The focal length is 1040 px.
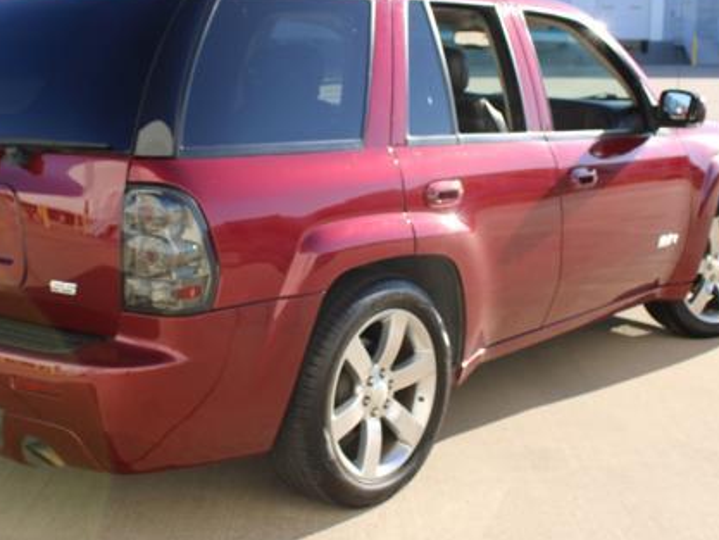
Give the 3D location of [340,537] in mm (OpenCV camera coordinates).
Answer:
(-62, 857, 3359)

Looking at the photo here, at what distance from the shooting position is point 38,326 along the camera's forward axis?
9.85 feet

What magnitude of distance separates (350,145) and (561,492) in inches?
57.1

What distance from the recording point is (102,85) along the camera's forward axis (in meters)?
2.94

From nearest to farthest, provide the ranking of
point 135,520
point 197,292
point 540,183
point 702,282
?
point 197,292 < point 135,520 < point 540,183 < point 702,282

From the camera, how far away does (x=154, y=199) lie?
9.25ft

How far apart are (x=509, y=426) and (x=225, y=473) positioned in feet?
4.00

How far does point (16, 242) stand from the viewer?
2992 mm

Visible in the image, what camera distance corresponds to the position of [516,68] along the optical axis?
4139mm

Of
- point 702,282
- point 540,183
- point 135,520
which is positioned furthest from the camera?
point 702,282

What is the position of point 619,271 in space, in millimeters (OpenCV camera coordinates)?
(1140, 6, 4619)

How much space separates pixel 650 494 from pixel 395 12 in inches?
75.2

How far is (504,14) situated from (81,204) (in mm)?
2044

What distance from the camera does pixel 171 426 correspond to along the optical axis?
2.94 m

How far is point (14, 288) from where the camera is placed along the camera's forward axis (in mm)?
3016

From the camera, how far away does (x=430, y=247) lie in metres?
3.49

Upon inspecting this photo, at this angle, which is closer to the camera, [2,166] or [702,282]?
[2,166]

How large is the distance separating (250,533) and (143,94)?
1.45m

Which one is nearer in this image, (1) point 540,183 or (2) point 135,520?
(2) point 135,520

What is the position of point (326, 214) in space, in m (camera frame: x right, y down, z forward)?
(-0.10, -0.17, 3.15)

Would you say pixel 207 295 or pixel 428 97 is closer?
pixel 207 295

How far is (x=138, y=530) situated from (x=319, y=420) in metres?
0.71

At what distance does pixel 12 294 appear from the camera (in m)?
3.03
